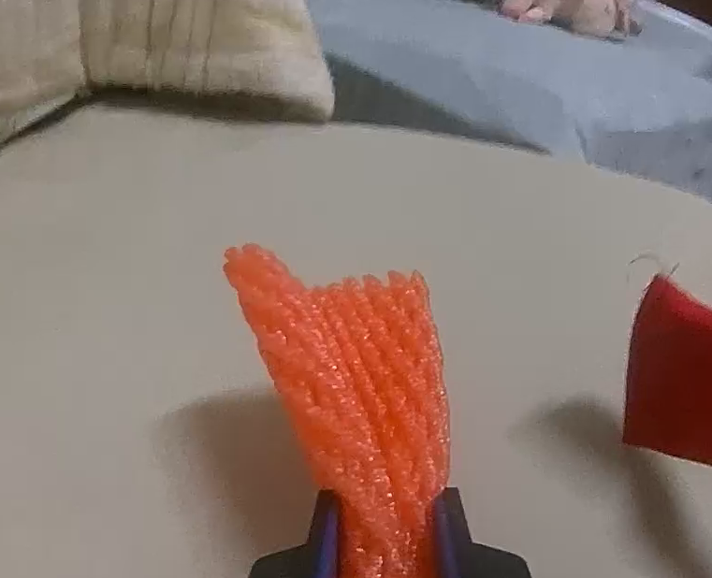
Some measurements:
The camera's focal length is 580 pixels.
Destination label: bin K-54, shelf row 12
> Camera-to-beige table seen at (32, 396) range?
19.5 cm
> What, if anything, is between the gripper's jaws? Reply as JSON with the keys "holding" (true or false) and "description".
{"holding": true, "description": "a bright orange piece of stretchy-looking mesh or netting"}
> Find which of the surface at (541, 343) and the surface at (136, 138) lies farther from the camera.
The surface at (136, 138)
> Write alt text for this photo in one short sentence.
A gripper holds a piece of orange netting above a pale, curved-edged surface, with a red item at the right.
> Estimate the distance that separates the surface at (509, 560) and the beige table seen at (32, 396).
18.7 cm
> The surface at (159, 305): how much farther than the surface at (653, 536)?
6.9 cm
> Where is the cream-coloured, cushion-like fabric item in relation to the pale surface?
At its far edge, at the upper left
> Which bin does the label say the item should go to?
Bin K-54
